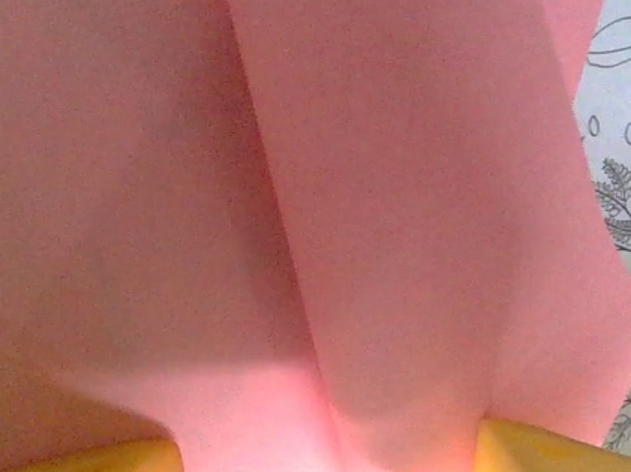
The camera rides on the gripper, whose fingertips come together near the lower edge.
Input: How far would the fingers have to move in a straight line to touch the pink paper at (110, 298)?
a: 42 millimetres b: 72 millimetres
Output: a
